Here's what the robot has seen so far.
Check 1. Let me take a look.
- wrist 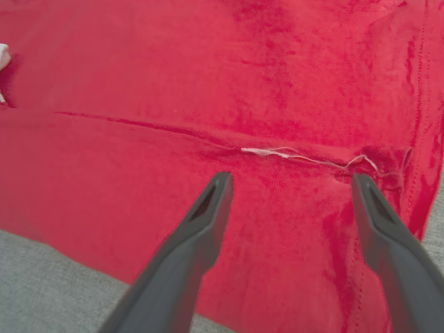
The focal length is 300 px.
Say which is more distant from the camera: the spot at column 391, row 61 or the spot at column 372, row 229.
The spot at column 391, row 61.
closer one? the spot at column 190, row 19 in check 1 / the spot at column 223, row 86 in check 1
The spot at column 223, row 86 in check 1.
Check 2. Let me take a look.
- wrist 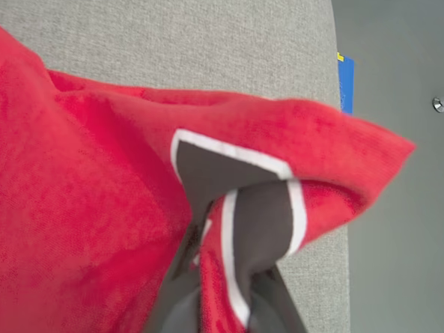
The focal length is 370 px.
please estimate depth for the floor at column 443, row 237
1122 mm.
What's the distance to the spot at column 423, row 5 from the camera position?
1334 mm.
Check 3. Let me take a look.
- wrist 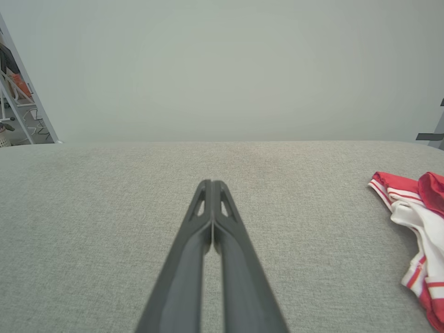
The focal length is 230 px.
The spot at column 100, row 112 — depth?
711 mm.
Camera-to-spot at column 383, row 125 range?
605 mm.
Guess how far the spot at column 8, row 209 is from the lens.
304 mm.
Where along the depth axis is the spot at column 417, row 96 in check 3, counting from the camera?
555 mm.
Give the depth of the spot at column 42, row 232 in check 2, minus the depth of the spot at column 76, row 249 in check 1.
-45 mm.
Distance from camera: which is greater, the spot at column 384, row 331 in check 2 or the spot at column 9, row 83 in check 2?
The spot at column 384, row 331 in check 2.
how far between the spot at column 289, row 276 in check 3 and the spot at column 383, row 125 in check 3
562 mm.
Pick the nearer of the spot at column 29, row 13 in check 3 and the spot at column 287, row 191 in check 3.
The spot at column 287, row 191 in check 3.
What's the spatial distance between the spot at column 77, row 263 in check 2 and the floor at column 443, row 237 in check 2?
1234 mm.
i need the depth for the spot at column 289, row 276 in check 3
216 mm.
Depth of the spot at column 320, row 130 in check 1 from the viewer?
162 mm.
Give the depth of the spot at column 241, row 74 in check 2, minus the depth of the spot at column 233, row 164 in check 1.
86 mm.
